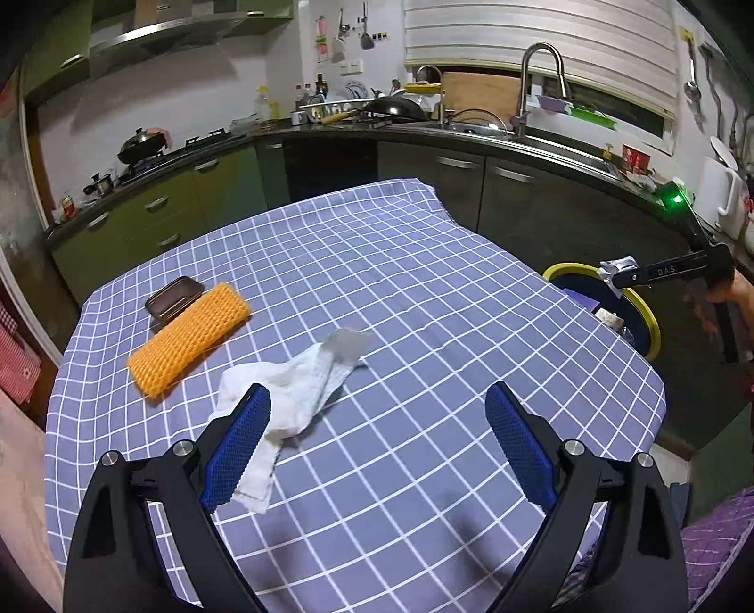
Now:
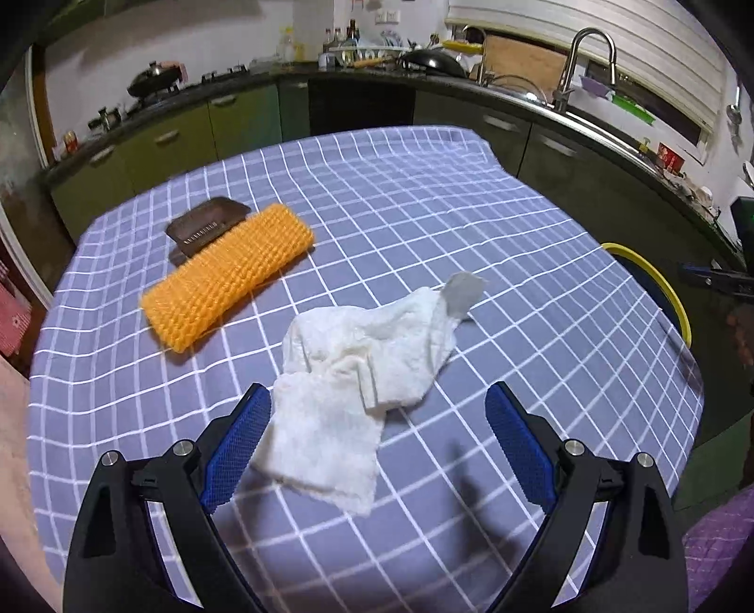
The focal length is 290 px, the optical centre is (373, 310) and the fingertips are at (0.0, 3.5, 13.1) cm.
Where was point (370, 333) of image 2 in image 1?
[274, 381]
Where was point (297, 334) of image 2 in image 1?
[222, 383]
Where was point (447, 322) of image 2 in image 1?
[336, 370]
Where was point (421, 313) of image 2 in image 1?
[309, 364]
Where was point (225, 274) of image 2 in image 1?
[182, 341]
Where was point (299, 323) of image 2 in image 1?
[225, 376]
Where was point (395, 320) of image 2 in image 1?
[291, 371]
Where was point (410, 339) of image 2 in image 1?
[301, 384]
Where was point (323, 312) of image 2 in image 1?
[244, 367]
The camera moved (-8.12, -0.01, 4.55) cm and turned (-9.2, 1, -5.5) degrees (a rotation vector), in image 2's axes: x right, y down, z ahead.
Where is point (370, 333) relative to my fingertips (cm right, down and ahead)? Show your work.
In image 1: (274, 381)
Lens distortion: too large to triangulate
Depth ≈ 15.6 cm
Right of the camera = (x − centre x) × depth / focal length = (370 − 373) × 15.6 / 290 = -0.2 cm
Down from the camera = (y − centre y) × depth / focal length = (333 − 310) × 15.6 / 290 = 1.2 cm
From the fingertips = (right, down, depth) − fingertips = (-0.2, 1.2, 15.6) − (0.0, 3.5, 13.1) = (-0.2, -2.3, 2.5) cm
If I closed now, would that point be between the fingertips? no
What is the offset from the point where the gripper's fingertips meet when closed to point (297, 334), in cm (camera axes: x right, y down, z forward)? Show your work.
In image 1: (222, 383)
Lens distortion: too large to triangulate
Depth ≈ 15.5 cm
Right of the camera = (x − centre x) × depth / focal length = (297 − 373) × 15.5 / 290 = -4.1 cm
Down from the camera = (y − centre y) × depth / focal length = (334 − 310) × 15.5 / 290 = 1.3 cm
From the fingertips = (right, down, depth) − fingertips = (-4.1, 1.3, 15.5) − (0.0, 3.5, 13.1) = (-4.1, -2.2, 2.4) cm
If I closed now, would that point be between the fingertips? no
